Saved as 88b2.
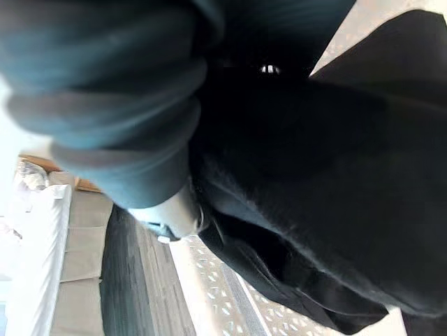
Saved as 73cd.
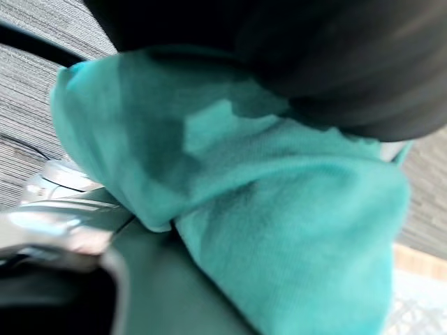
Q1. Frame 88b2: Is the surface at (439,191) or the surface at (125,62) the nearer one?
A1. surface at (125,62)

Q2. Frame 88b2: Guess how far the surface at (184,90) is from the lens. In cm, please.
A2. 6.5

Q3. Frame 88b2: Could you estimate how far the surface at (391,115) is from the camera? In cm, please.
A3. 10.1

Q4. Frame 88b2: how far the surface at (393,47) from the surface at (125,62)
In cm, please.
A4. 17.2

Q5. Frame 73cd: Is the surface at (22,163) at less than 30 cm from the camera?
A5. no

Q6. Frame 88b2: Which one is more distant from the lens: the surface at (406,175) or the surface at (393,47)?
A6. surface at (393,47)

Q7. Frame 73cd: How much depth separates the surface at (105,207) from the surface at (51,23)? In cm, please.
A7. 43.3

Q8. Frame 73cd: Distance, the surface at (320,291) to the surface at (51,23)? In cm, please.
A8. 79.3

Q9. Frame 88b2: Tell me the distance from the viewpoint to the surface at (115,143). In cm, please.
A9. 6.4

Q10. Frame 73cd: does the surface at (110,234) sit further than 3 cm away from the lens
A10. yes

